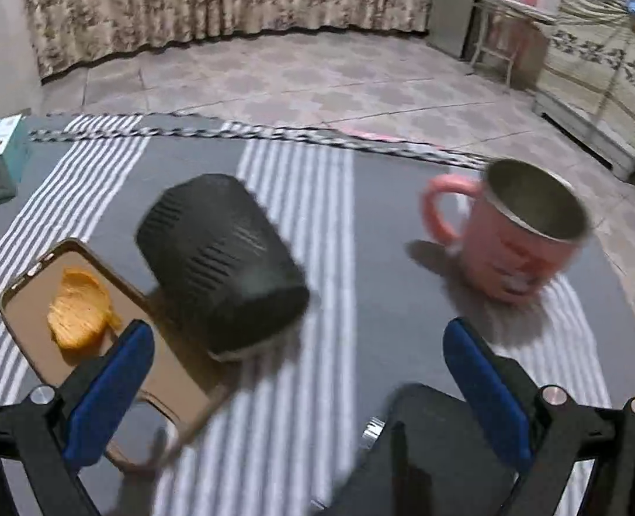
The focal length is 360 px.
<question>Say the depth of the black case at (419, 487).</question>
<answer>I'd estimate 12.8 centimeters.</answer>
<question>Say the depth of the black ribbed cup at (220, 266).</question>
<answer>I'd estimate 14.2 centimeters.</answer>
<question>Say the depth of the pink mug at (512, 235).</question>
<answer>I'd estimate 16.9 centimeters.</answer>
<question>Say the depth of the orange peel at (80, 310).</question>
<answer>I'd estimate 16.2 centimeters.</answer>
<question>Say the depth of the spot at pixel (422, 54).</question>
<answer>I'd estimate 211.1 centimeters.</answer>
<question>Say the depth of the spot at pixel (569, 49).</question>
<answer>I'd estimate 132.6 centimeters.</answer>
